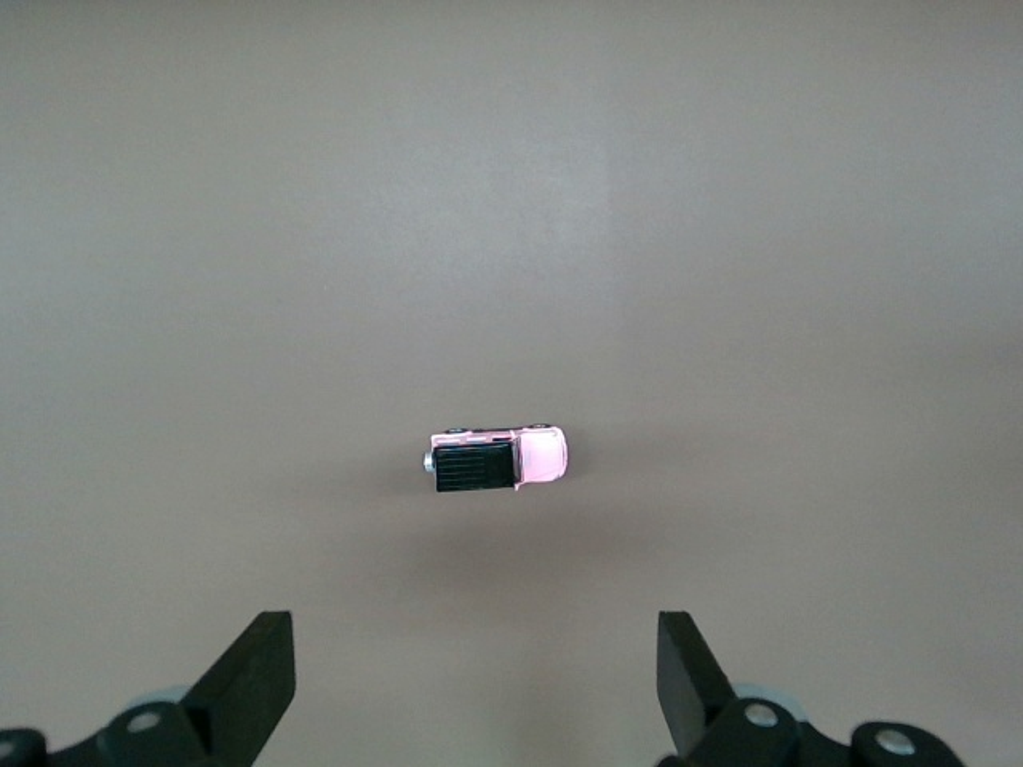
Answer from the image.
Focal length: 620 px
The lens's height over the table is 59 cm.
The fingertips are 43 cm off the table.
